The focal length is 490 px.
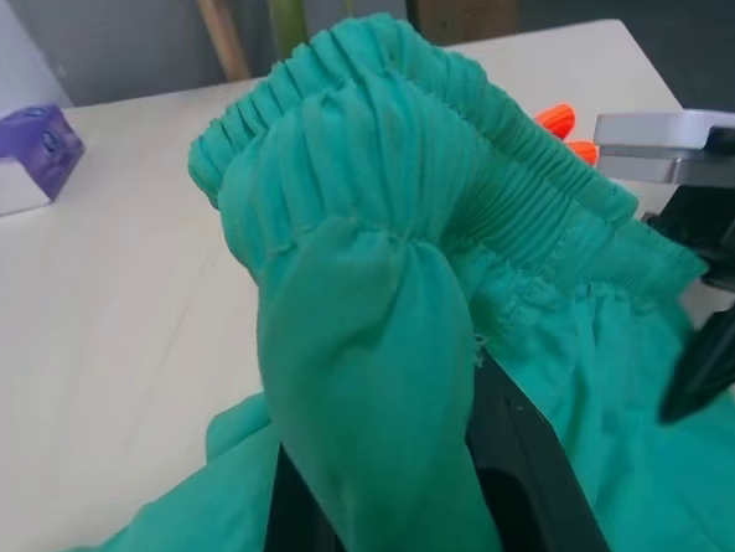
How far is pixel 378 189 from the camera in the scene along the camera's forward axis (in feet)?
0.22

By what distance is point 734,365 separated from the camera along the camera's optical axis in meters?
0.17

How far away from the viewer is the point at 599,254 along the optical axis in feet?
0.45

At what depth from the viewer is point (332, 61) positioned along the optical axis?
7.5cm

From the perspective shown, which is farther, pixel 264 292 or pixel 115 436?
pixel 115 436

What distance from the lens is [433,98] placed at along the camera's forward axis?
80mm

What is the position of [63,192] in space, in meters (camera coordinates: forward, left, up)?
(0.534, 0.339, 0.093)

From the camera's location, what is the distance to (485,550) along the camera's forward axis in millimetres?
61

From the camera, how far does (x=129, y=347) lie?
1.106 feet

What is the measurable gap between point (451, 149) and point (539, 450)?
46 millimetres

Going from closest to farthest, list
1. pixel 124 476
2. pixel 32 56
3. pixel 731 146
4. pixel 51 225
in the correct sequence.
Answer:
pixel 731 146
pixel 124 476
pixel 51 225
pixel 32 56

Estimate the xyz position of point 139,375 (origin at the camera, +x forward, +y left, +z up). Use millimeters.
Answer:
(316, 150, -65)

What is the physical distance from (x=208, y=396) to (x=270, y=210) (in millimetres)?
257

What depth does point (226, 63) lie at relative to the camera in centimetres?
68.2

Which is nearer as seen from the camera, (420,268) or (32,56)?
(420,268)

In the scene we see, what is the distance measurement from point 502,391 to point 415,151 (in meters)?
0.04

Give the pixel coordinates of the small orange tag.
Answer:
[555, 117]

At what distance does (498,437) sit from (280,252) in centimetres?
3.7
